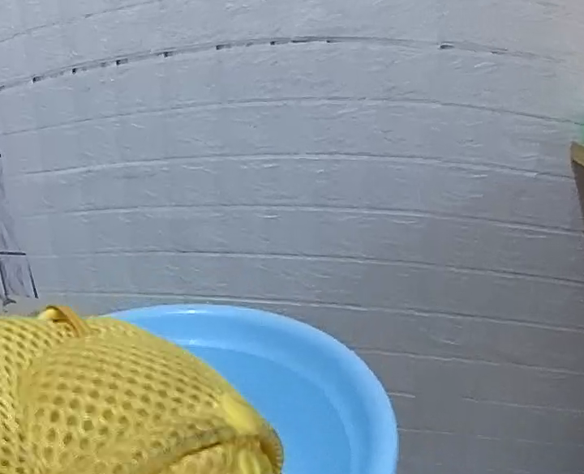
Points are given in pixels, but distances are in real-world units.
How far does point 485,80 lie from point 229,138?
0.371 m

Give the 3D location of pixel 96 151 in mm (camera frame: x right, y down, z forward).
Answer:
(-292, -143, 729)

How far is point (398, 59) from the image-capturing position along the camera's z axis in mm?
630

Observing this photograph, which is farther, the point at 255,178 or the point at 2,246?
the point at 2,246

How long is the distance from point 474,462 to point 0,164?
3.295ft

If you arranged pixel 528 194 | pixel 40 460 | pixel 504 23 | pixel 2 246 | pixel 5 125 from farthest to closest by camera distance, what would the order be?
1. pixel 2 246
2. pixel 5 125
3. pixel 528 194
4. pixel 504 23
5. pixel 40 460

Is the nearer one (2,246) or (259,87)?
(259,87)

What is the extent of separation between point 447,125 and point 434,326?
29.8cm

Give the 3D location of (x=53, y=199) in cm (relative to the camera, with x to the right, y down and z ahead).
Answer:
(-39.1, -7.5, 76.7)

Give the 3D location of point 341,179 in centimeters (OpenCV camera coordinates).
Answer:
(7.2, -8.1, 69.7)

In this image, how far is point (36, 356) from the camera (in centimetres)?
9.6

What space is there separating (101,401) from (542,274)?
28.95 inches

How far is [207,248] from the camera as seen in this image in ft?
2.495

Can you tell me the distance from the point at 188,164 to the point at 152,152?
0.188 ft

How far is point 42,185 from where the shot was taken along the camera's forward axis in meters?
0.761

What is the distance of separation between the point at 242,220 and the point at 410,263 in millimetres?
256

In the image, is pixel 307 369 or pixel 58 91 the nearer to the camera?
pixel 307 369

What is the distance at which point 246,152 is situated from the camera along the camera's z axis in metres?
0.704

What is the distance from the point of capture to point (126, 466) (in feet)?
0.264

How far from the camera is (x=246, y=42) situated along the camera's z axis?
2.133 ft

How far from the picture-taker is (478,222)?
68.5 cm

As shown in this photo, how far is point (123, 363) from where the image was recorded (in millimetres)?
99

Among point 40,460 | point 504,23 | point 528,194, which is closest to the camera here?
point 40,460
